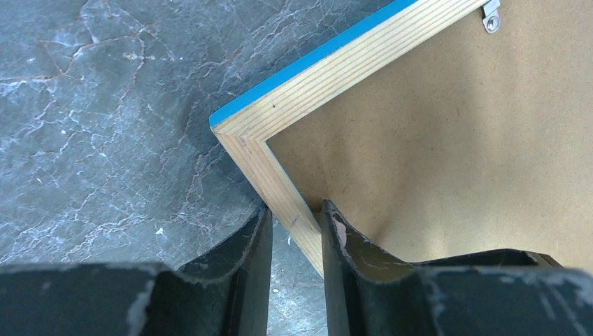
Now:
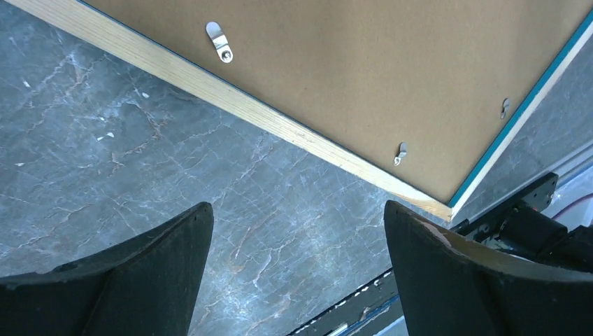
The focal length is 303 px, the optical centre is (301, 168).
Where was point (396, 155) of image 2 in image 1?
hidden
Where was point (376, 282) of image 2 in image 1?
out of view
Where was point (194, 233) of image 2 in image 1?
on the gripper
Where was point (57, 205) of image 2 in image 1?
out of view
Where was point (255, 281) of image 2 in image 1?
out of view
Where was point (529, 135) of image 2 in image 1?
out of view
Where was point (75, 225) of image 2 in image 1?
out of view
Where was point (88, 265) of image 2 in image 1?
on the gripper
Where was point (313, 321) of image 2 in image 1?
out of view
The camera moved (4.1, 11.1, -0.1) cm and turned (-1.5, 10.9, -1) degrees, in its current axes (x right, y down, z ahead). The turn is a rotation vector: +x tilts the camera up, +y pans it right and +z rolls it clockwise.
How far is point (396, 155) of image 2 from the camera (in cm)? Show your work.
In image 1: hidden, so can't triangulate
Estimated depth ≈ 27.9 cm
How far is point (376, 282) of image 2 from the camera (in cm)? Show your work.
In image 1: out of view, so can't triangulate
Estimated depth ≈ 37.8 cm
